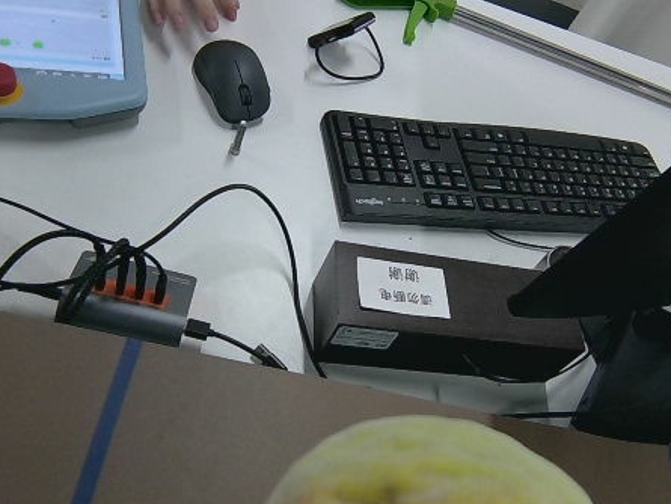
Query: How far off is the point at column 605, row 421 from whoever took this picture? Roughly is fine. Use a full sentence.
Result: The distance between the lens and the point at column 605, row 421 is 61 centimetres.
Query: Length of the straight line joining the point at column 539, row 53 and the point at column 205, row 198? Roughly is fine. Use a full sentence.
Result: Measured in 3D, the distance from the point at column 539, row 53 to the point at column 205, row 198 is 58 centimetres.
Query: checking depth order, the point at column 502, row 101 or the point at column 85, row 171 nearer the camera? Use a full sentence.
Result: Between the point at column 502, row 101 and the point at column 85, row 171, the lens is nearest to the point at column 85, row 171.
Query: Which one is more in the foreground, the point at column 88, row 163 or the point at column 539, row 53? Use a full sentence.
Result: Of the point at column 539, row 53 and the point at column 88, row 163, the one nearer the lens is the point at column 88, row 163.
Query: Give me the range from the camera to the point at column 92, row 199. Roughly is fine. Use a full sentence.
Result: In camera coordinates, the point at column 92, row 199 has a depth of 62 centimetres.
